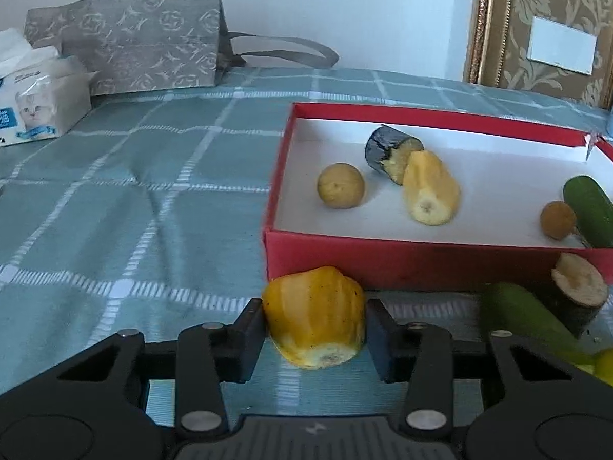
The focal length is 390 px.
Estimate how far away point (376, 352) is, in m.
0.115
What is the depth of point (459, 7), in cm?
63.7
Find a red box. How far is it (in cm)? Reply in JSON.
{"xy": [473, 267], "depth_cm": 17.4}
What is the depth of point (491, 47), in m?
0.614
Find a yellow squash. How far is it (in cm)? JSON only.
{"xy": [315, 316], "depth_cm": 13.7}
